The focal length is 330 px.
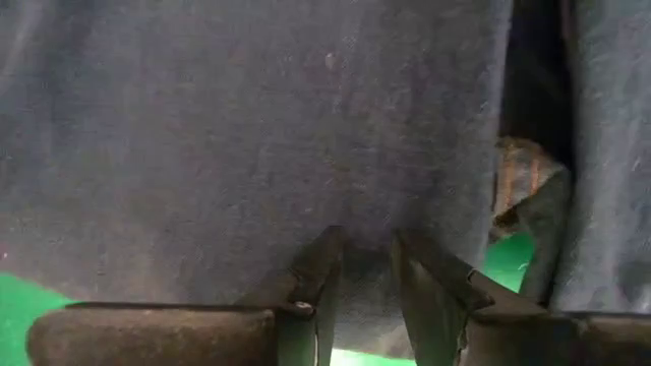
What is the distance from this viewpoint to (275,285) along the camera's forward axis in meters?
0.067

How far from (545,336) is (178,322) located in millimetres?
42

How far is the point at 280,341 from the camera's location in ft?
0.121

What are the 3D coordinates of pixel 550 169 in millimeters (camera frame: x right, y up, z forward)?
(75, 6, 110)

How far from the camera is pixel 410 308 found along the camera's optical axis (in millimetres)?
87

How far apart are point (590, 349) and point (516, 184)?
0.285 ft

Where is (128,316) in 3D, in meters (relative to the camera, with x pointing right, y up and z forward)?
(-0.022, -0.014, 0.035)

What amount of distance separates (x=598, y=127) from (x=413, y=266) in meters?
0.081

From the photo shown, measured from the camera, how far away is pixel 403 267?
0.300ft

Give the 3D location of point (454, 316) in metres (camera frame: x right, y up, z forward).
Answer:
(0.024, -0.025, 0.062)

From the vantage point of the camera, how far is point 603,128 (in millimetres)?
106

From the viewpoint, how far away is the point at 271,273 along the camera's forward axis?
12.2 cm

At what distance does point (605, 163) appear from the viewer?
0.106 metres

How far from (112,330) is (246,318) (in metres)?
0.015

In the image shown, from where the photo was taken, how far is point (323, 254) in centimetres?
8.2

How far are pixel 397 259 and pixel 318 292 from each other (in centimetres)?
4.2

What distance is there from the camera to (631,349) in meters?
0.034

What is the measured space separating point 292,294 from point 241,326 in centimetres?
2.8
